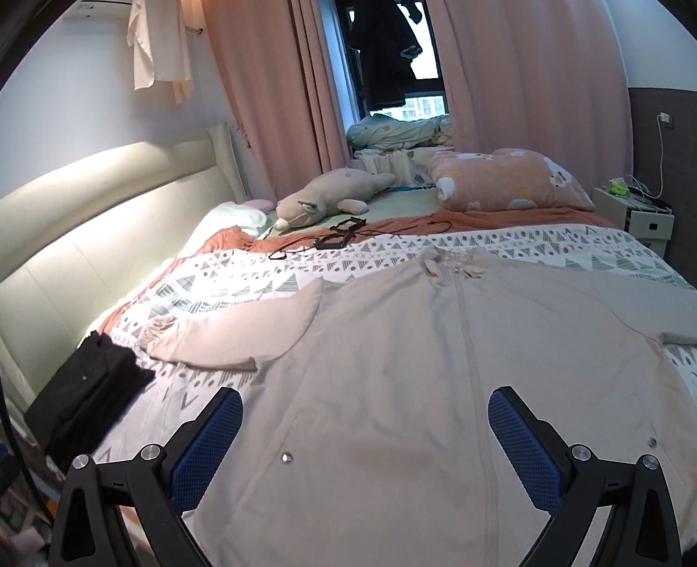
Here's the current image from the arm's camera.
| more distant of the large beige zip jacket at (432,383) / the patterned bedspread at (265,283) | The patterned bedspread. |
| the surface at (333,511) z distance from camera | 234 mm. |
| closest between the surface at (293,86) and the surface at (279,302) | The surface at (279,302). |
| line length the large beige zip jacket at (432,383) to the patterned bedspread at (265,283) | 593 mm. |
| depth at the surface at (560,348) | 363 mm. |
| distance from camera to the surface at (559,190) | 877 mm. |
| deeper of the surface at (452,193) and the surface at (485,476) | The surface at (452,193). |
